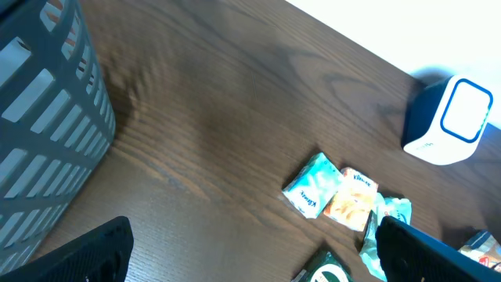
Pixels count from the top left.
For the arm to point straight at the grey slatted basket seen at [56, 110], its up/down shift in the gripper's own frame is 21 mm up.
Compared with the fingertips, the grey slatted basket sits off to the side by 121 mm left.
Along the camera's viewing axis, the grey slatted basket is 156 mm out.
